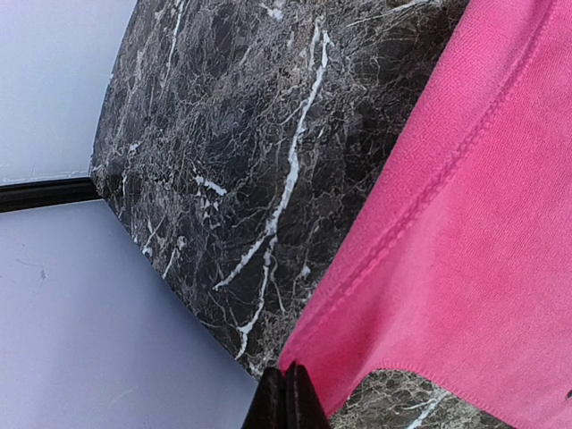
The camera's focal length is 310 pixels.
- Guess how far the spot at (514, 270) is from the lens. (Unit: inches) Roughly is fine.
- About 5 in
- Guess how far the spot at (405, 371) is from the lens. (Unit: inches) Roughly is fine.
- About 7 in
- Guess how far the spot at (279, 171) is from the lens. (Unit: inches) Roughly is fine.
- About 8 in
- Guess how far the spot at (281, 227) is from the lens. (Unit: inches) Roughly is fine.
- About 9 in
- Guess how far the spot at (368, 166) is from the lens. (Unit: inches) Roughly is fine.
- About 7 in
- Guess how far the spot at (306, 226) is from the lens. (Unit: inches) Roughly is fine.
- About 8 in
